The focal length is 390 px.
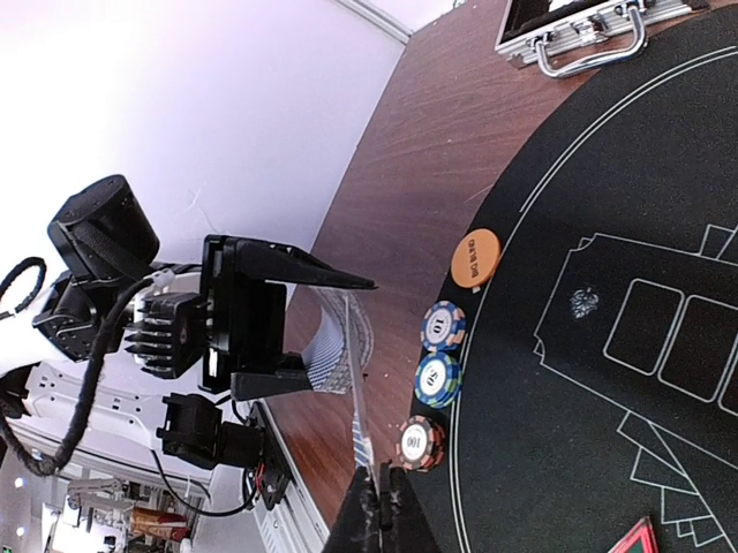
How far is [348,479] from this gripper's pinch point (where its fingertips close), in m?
0.275

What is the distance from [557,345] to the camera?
8.30 inches

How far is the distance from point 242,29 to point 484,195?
0.553m

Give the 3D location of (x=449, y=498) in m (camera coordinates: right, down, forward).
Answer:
(0.050, 0.150, 0.229)

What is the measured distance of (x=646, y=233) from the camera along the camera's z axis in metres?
0.182

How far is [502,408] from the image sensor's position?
226mm

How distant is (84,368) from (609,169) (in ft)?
2.141

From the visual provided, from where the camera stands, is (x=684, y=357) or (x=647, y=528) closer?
(x=647, y=528)

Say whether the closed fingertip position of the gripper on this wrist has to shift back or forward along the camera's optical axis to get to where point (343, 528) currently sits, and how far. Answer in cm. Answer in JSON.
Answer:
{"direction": "back", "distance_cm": 2.8}

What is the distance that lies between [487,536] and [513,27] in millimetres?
421

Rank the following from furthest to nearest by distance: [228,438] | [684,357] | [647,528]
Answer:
[228,438]
[684,357]
[647,528]

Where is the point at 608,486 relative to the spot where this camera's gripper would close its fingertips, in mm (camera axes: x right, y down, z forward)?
(114, 51, 58)

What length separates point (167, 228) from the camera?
0.592m

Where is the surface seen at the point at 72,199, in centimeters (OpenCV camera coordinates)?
(-21.3, -5.2, 21.5)

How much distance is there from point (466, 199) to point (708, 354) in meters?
0.242

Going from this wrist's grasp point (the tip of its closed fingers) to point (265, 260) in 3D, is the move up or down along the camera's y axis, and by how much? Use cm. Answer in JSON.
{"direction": "up", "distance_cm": 6.2}

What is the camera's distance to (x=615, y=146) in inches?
8.51

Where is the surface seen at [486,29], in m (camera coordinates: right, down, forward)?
(0.143, -0.314, 0.421)

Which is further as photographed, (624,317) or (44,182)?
(44,182)

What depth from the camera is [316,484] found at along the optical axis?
371mm

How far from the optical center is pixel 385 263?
419 millimetres

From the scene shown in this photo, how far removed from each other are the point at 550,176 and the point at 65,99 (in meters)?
0.705

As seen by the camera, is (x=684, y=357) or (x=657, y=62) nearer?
(x=684, y=357)

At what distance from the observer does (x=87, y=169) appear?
504mm

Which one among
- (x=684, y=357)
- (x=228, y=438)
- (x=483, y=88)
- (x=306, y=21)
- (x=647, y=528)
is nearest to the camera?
(x=647, y=528)

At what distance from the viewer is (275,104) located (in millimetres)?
624

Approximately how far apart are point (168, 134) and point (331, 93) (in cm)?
29.8
